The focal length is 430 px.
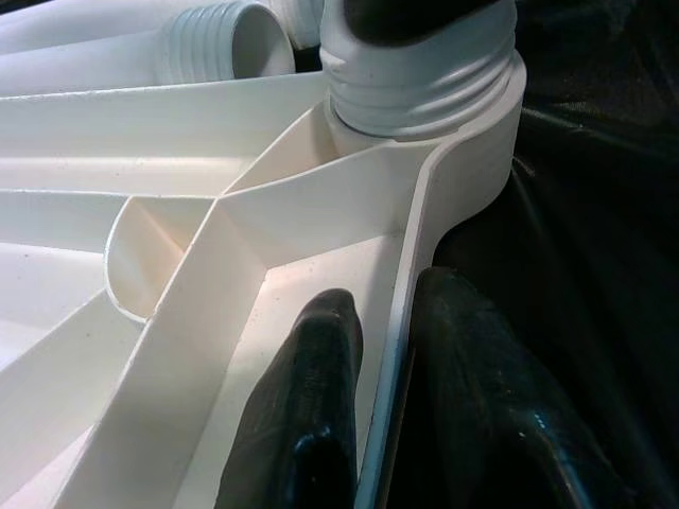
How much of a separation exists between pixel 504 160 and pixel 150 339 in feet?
0.350

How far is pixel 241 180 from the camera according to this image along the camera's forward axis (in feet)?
0.446

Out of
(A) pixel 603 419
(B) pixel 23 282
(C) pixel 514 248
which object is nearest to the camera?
(A) pixel 603 419

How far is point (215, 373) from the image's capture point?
0.411ft

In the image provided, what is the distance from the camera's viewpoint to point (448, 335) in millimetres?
72

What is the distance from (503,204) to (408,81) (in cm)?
5.2

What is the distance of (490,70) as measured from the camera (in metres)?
0.104

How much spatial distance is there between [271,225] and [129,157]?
12.2 cm

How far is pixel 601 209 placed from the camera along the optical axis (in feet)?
0.392

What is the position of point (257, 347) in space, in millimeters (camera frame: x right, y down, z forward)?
(-26, 28, 130)

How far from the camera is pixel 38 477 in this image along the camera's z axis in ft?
0.402

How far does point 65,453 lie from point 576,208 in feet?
0.538

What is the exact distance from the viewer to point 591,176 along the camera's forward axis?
0.418 ft

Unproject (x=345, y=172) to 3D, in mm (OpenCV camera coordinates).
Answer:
(0, -23, 123)

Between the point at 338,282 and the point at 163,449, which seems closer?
the point at 163,449

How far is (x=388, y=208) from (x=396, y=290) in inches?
2.02

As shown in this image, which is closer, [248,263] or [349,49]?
[349,49]

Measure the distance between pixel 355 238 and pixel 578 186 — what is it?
0.223ft

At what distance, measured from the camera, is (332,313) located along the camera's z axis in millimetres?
78

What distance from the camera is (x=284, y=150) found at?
14.8 cm

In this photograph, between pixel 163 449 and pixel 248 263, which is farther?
pixel 248 263

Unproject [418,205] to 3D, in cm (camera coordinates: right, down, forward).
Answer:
(1.6, -1.1, 9.5)

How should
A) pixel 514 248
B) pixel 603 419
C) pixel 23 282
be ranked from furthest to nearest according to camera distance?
1. pixel 23 282
2. pixel 514 248
3. pixel 603 419
